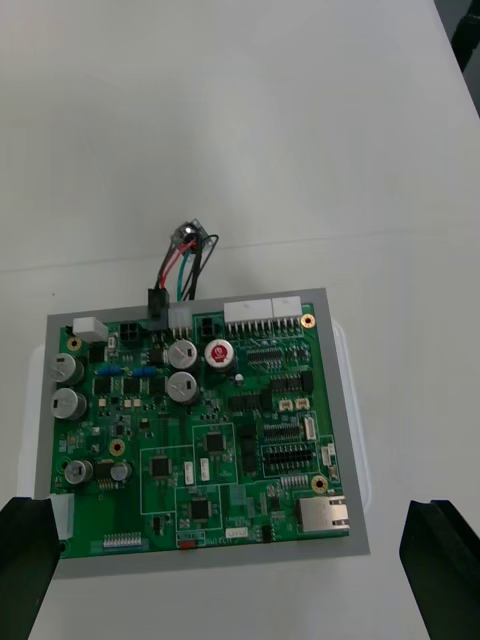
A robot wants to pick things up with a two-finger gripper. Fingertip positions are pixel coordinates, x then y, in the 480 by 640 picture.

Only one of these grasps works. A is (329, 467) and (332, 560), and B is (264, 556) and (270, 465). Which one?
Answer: A

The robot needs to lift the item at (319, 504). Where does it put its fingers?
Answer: [[317, 475], [323, 549]]

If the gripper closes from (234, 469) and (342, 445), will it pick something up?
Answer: Yes

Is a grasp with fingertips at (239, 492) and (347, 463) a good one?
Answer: No

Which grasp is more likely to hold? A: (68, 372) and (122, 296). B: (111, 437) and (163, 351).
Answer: A

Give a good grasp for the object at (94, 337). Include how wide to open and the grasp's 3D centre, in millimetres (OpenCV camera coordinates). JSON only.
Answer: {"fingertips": [[95, 357], [96, 310]], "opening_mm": 32, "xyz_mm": [-92, 8, 260]}

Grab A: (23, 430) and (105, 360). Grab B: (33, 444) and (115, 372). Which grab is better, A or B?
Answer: B

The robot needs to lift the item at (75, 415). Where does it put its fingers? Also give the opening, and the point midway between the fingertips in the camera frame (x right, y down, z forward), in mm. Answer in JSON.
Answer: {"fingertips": [[29, 399], [116, 415]], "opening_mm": 59, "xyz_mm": [-102, 54, 247]}

